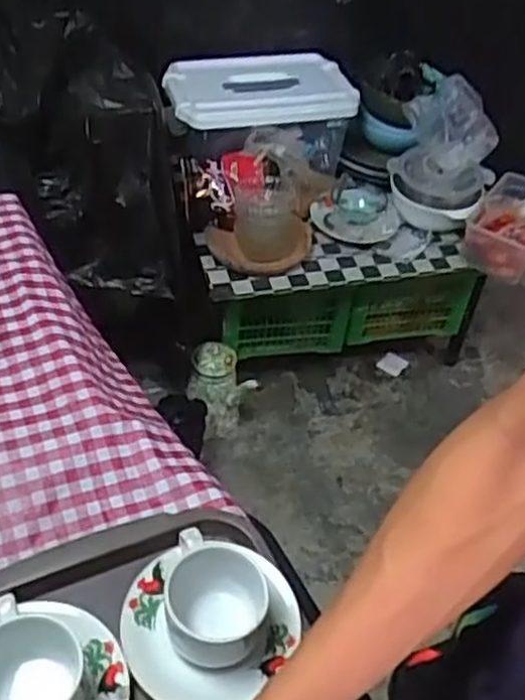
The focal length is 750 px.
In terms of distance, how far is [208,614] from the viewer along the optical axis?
24.67 inches

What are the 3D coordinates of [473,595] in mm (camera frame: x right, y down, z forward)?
(119, 139, 426)

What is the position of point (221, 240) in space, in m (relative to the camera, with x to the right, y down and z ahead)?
(-0.078, -0.207, 1.408)

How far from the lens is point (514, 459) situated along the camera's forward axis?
40.8 centimetres

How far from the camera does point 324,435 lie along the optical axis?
64.88 inches

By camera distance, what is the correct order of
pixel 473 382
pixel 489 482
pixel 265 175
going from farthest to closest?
1. pixel 473 382
2. pixel 265 175
3. pixel 489 482

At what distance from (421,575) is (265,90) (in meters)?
1.343

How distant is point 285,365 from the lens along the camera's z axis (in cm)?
173.4

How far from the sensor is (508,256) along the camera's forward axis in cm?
146.5

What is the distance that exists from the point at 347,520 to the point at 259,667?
0.932 m

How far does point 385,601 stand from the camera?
0.419 metres

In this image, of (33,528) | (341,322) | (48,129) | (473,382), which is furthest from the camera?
(473,382)

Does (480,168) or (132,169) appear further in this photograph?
(480,168)

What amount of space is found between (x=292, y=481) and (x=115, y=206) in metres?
0.683

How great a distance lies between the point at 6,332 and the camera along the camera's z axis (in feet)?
2.583

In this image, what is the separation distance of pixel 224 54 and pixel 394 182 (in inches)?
17.90

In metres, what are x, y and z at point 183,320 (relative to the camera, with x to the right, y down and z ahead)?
(-0.155, -0.058, 1.473)

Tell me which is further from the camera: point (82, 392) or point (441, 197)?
point (441, 197)

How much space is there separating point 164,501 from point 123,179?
24.42 inches

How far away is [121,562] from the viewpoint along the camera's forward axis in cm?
66.3

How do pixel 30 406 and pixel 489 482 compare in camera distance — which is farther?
pixel 30 406

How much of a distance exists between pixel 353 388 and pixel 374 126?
1.938 ft

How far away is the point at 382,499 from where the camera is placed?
1542 mm
